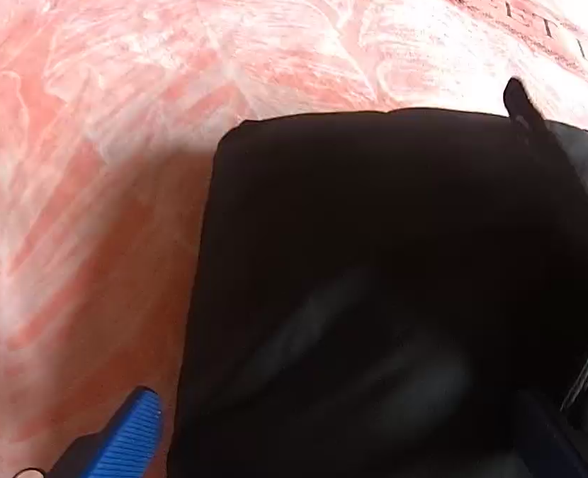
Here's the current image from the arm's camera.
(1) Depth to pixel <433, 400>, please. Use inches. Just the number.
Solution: 4.5
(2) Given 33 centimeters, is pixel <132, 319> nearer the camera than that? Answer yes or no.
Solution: yes
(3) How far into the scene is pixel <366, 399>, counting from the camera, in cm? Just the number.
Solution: 11.8
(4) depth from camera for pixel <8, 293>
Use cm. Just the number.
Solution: 15.7
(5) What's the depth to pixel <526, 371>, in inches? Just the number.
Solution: 4.5
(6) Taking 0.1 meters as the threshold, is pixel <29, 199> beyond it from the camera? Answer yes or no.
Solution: yes
